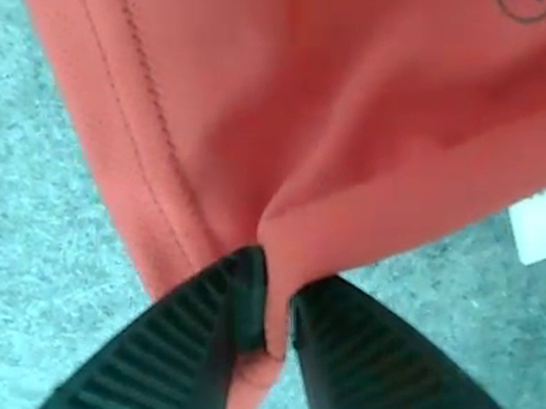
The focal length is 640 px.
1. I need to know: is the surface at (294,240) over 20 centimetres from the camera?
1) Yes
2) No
2) No
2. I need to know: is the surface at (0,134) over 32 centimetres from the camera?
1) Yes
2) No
2) No
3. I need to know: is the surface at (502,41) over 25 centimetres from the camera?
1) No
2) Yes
1) No
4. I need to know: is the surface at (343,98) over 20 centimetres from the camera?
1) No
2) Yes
1) No
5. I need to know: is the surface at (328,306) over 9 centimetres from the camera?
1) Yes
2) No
1) Yes
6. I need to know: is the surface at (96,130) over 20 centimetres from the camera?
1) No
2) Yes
1) No
